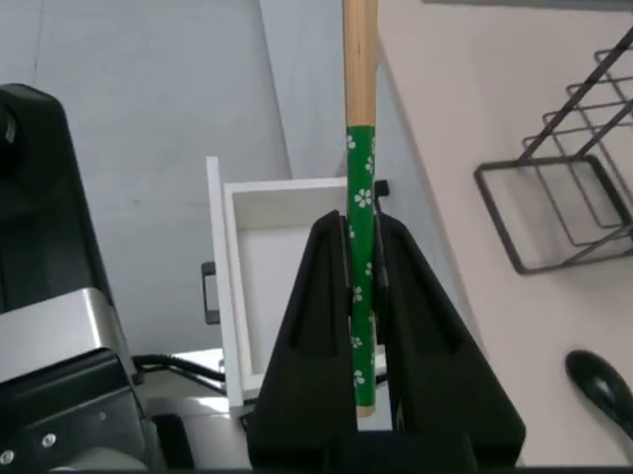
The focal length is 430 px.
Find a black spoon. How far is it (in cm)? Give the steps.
Pixel: (596, 377)
Endpoints: (606, 415), (631, 393)
Apparent size = √((631 - 606)² + (415 - 393)²) = 33 px
Actual size ≈ 2.7 cm
Depth = focal length × actual size / apparent size = 430 × 2.7 / 33 = 35.2 cm
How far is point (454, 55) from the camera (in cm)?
49.9
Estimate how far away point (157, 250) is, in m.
1.121
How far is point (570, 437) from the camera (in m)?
0.337
